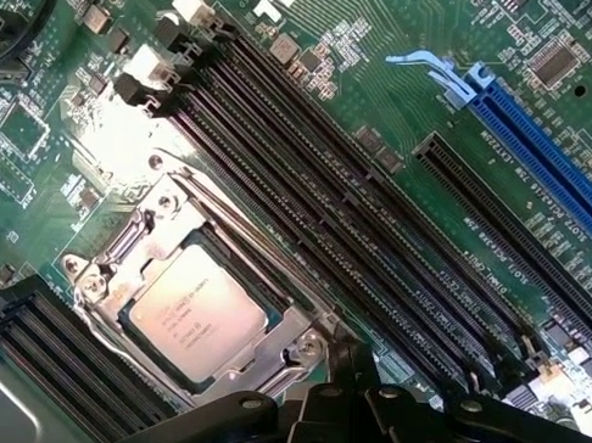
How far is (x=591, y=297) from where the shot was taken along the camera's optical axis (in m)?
0.14

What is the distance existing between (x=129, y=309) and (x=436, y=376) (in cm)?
11.2

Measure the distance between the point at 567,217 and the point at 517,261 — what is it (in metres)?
0.02

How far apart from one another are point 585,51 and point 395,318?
94 mm

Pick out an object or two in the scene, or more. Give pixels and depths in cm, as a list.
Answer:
- cpu (196, 310): 16.7 cm
- green motherboard (320, 12): 14.2 cm
- metal-framed socket (132, 250): 17.1 cm

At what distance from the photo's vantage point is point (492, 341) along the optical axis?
0.15 meters

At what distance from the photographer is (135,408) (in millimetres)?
192

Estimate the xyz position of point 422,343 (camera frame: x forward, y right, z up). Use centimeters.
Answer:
(15.5, 4.1, -4.0)

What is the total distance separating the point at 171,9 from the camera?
0.15 metres

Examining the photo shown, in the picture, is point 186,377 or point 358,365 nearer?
point 358,365

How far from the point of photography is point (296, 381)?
0.17 meters

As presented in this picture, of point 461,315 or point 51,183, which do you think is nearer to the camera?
point 461,315

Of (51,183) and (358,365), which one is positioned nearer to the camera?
(358,365)

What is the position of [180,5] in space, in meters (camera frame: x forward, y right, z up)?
(0.133, -0.031, 0.059)

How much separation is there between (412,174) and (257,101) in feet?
0.17

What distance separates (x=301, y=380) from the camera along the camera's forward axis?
0.549 ft

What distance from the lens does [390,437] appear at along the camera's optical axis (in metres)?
0.09

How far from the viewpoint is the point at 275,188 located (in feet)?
0.51
